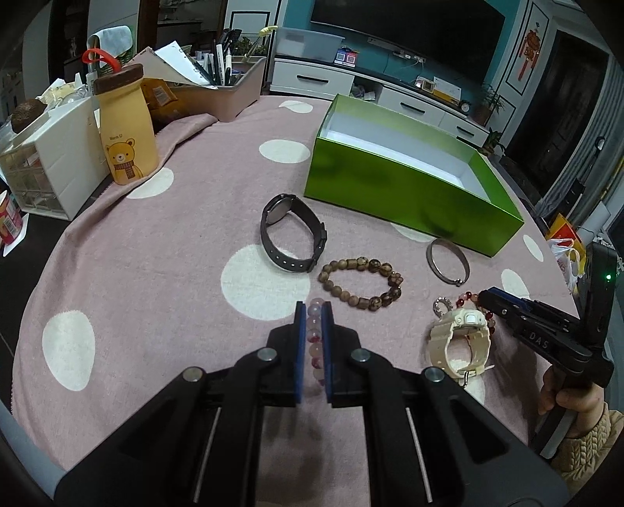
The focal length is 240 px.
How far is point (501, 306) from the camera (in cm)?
17.5
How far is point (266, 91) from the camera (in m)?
1.606
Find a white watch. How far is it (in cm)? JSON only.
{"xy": [467, 323], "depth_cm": 15.2}
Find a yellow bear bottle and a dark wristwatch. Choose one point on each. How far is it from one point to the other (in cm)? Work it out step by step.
Yellow bear bottle: at (126, 132), depth ≈ 18.2 cm
Dark wristwatch: at (284, 203), depth ≈ 21.7 cm
Offset in the image plane ≈ 19.8 cm
Depth offset = 21.7 - 18.2 = 3.5 cm
Total distance = √(offset in the image plane² + depth offset²) = √(19.8² + 3.5²) = 20.1 cm
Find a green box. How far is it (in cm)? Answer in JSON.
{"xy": [380, 162], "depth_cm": 21.1}
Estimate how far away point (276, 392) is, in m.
0.065
